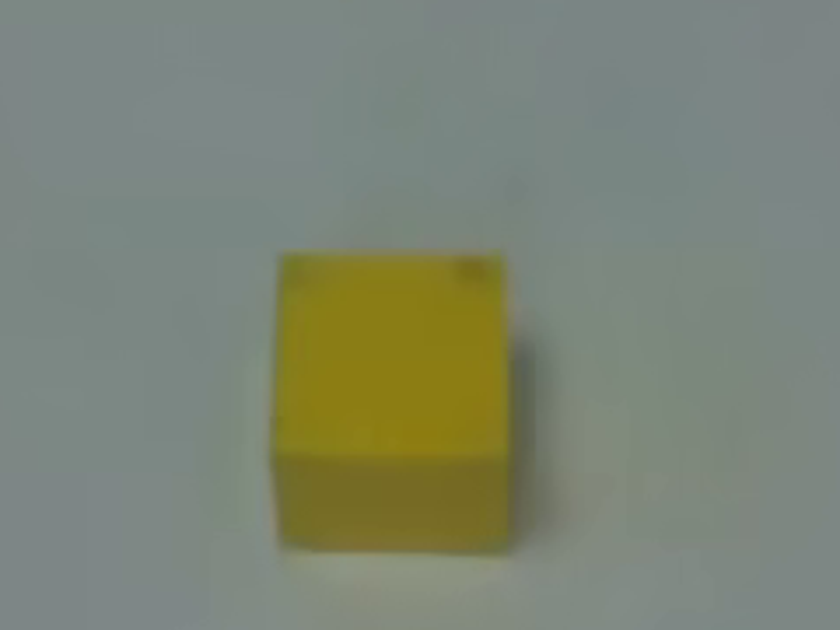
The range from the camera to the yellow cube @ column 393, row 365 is 357 millimeters.
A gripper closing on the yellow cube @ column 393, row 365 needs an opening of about 39 millimeters.
